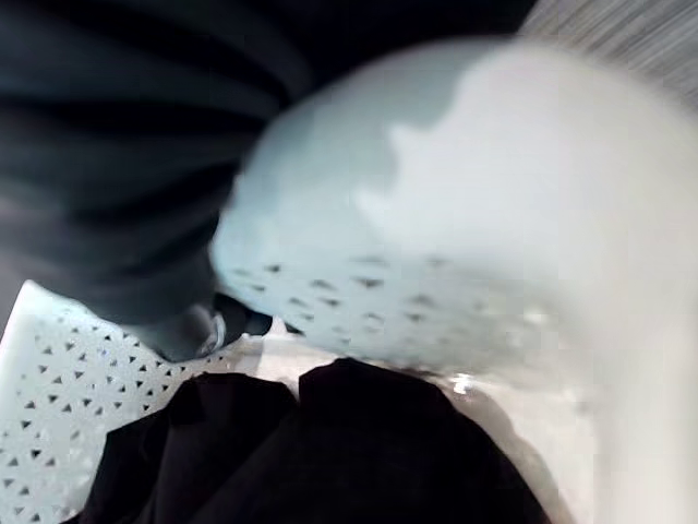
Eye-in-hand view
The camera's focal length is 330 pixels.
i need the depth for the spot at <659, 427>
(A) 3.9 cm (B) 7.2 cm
(B)
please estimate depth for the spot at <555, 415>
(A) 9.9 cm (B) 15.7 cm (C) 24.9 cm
(B)
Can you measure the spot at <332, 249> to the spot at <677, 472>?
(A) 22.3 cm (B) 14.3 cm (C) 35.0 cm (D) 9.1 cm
(D)
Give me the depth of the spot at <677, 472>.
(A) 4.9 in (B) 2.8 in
(B)
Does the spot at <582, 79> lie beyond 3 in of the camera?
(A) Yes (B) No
(B)
